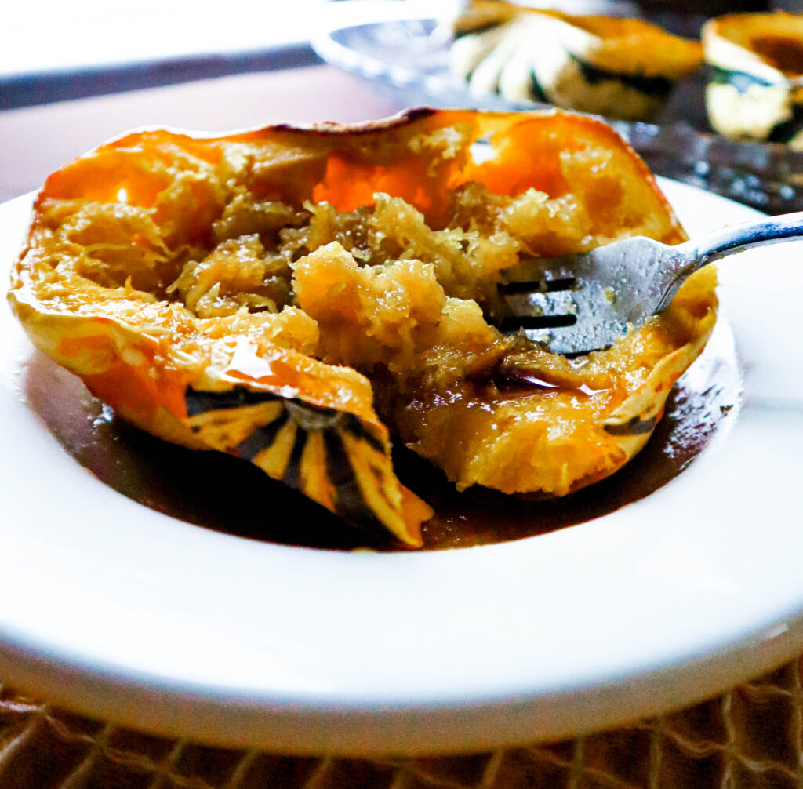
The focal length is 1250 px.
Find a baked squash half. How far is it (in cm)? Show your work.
Position in the image: (356, 302)
Opposite edges: (13, 268), (707, 331)
Apparent size = √((707 - 13)² + (331 - 268)²) = 697 px
Physical size ≈ 12.0 cm
Depth = focal length · physical size / apparent size = 1250 · 12.0 / 697 = 21.5 cm
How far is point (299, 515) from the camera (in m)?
0.20
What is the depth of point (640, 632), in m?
0.17
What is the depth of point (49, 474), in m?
0.19
